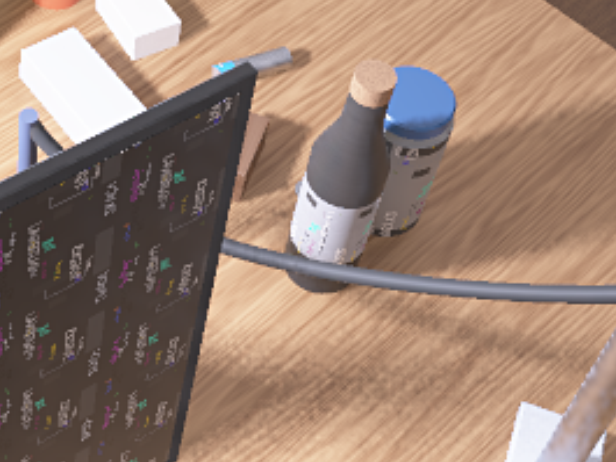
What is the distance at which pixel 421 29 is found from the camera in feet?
4.616

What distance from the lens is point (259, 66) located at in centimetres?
132.2

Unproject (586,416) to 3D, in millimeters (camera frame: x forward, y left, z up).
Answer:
(1046, -187, -124)

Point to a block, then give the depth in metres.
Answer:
[77, 84], 1.251 metres

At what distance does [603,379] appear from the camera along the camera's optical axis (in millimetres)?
1012

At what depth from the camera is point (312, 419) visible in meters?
1.147

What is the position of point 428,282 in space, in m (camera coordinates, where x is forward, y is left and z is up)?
(1.005, -0.079, -0.033)

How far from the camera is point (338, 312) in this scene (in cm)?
120.7

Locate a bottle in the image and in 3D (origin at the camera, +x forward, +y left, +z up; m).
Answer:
[345, 179], at (1.099, -0.027, 0.037)

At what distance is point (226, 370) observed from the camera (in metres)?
1.159

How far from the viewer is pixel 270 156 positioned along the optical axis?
1288 millimetres

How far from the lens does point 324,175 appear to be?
1105mm
